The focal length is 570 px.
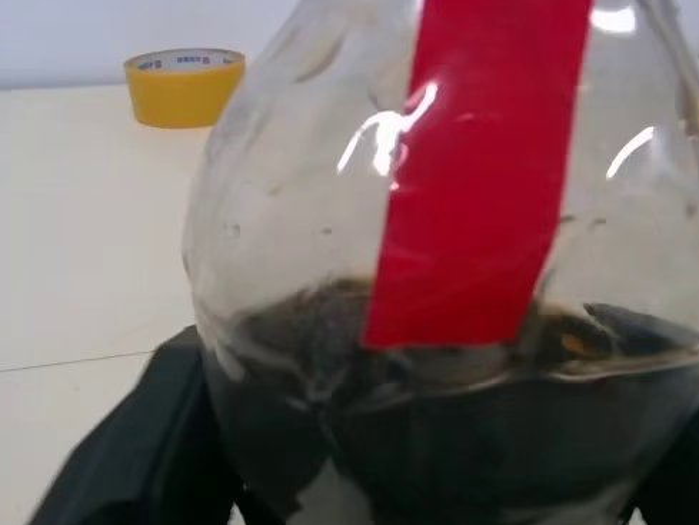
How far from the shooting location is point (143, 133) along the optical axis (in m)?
0.394

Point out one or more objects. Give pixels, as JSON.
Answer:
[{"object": "dark drink", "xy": [463, 454]}]

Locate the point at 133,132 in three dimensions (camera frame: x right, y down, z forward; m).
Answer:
(-0.149, -0.090, 0.397)

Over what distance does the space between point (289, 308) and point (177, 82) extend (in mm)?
361

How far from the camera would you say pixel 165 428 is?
0.211ft

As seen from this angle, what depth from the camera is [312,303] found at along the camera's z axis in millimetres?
66

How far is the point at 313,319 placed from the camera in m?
0.064

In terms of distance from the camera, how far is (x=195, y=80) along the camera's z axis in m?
0.388

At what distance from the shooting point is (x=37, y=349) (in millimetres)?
203

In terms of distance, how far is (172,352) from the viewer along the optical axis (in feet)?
0.247

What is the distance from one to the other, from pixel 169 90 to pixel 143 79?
19 mm

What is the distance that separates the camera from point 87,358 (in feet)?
0.651

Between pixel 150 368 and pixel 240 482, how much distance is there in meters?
0.018

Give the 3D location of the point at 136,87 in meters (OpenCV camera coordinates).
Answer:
(-0.147, -0.120, 0.397)
